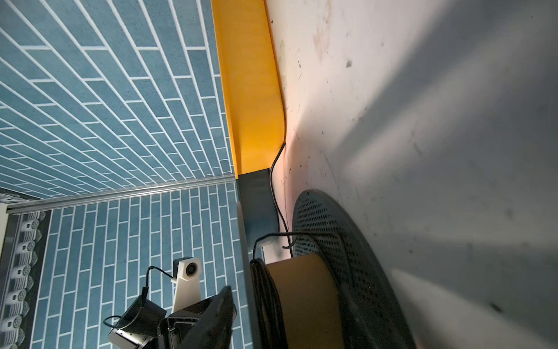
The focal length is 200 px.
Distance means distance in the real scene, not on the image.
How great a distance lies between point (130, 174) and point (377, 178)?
914 millimetres

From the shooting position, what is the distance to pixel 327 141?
0.448 feet

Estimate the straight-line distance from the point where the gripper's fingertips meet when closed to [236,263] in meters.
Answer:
0.832

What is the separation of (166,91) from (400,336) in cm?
54.8

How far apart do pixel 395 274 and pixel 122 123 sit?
2.150 feet

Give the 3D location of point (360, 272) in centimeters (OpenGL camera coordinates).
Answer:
(4.4, -4.8, -11.3)

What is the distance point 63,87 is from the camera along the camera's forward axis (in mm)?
389

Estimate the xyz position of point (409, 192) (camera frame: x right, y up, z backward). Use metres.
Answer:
(0.049, -0.003, -0.076)

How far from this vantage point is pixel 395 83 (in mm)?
76

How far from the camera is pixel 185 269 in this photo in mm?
348

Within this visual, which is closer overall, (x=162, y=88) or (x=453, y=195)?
(x=453, y=195)

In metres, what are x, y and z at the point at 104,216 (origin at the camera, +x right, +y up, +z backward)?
(-0.759, -0.132, -0.830)

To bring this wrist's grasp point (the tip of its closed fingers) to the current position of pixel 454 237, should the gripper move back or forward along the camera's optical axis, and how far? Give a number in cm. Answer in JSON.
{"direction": "back", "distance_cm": 3.2}

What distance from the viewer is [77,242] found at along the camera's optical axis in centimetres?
78.5

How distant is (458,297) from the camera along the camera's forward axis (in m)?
0.063

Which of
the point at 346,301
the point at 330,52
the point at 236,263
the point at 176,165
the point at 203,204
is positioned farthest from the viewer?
the point at 203,204

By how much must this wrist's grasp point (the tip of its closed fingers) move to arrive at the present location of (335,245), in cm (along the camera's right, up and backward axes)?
(3.7, 0.9, -4.6)

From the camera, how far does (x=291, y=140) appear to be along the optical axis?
0.217 m

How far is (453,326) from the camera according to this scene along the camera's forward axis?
6.6 centimetres

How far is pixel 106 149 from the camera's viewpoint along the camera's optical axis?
588 millimetres

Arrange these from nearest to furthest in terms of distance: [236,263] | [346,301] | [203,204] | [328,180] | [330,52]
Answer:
[346,301] < [330,52] < [328,180] < [236,263] < [203,204]

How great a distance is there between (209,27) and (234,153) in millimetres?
276

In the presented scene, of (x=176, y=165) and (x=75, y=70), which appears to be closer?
(x=75, y=70)

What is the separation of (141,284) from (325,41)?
38.94 inches

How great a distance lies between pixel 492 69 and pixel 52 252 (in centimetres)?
122.3

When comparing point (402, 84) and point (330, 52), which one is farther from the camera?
point (330, 52)

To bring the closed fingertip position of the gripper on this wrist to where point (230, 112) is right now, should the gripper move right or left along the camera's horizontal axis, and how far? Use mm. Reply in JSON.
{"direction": "left", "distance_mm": 53}
